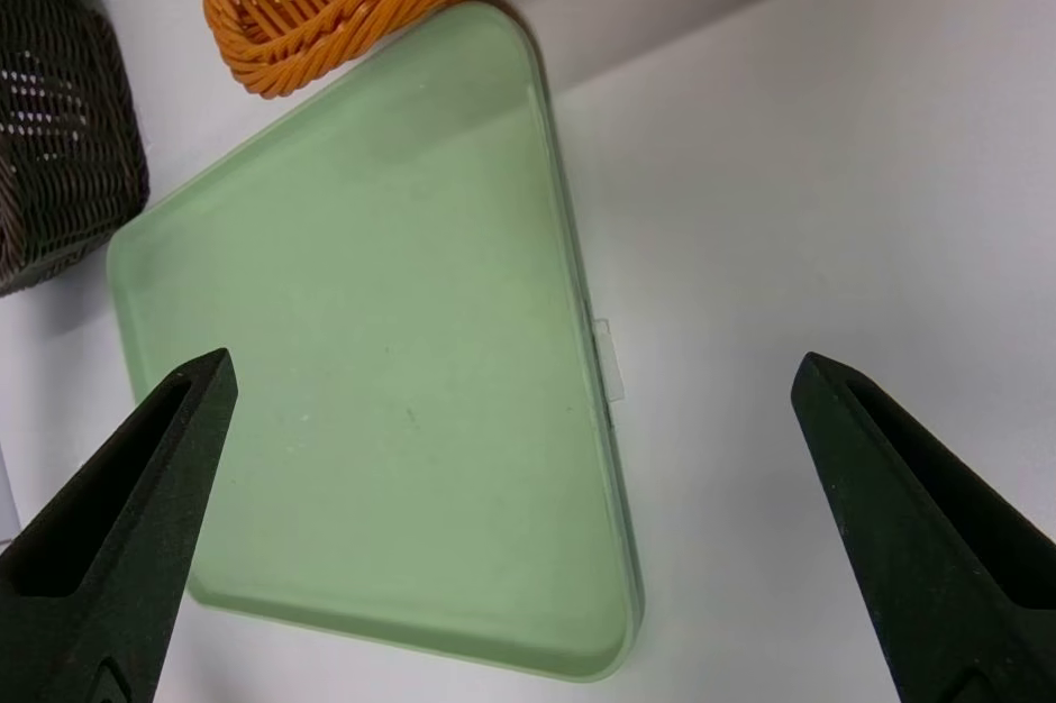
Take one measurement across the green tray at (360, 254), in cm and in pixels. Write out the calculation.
Actual span ≈ 27.3 cm
Edge pixels: (311, 101), (419, 648)
Span in the image = √((419 − 311)² + (648 − 101)²) = 558 px
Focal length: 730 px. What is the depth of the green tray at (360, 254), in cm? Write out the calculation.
Distance from the camera = focal length × actual span ÷ span in the image = 730 × 27.3 ÷ 558 = 35.7 cm
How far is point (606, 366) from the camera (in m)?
0.27
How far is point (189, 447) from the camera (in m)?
0.10
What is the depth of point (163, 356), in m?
0.50
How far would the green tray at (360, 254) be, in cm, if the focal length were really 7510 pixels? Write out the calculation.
Distance from the camera = focal length × actual span ÷ span in the image = 7510 × 27.3 ÷ 558 = 367.4 cm
